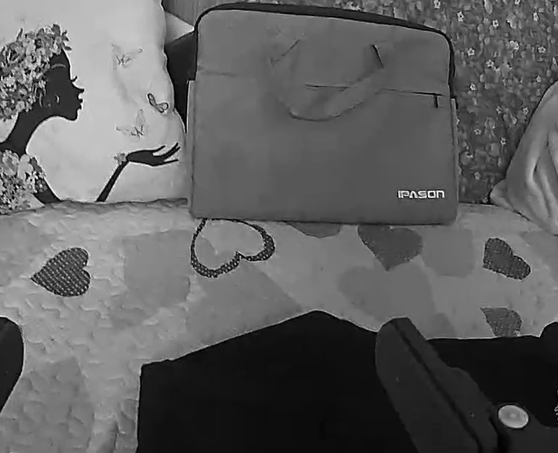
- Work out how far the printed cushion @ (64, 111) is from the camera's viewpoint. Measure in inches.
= 20.2
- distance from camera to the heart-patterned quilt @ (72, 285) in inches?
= 18.0
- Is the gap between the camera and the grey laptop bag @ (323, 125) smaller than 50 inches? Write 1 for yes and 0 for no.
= 1
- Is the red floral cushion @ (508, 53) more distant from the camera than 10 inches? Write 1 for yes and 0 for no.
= 1
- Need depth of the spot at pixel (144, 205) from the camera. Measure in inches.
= 23.4
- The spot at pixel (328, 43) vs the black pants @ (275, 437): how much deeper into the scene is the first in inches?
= 9.7
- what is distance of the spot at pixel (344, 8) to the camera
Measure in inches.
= 22.7
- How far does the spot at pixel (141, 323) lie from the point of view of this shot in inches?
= 16.9
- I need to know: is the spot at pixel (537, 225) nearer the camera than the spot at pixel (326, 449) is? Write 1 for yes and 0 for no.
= 0
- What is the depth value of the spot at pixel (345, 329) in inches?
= 16.6
